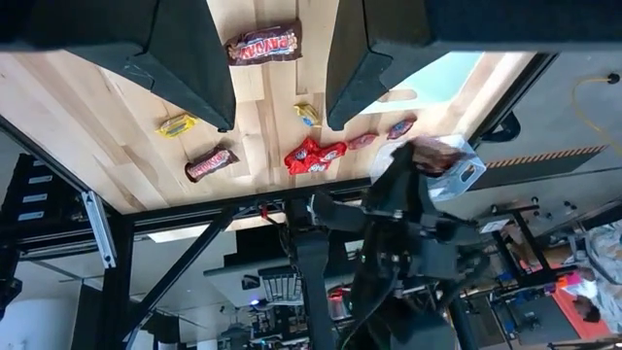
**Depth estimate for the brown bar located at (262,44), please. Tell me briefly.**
That's 33.3 cm.

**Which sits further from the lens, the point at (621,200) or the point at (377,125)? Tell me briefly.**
The farther one is the point at (621,200).

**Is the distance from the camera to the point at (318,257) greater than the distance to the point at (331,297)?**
no

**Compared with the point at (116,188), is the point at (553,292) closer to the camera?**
no

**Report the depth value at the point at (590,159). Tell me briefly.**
311.0 cm or so.

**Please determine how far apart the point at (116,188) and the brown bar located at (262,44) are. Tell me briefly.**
Around 40.2 cm.

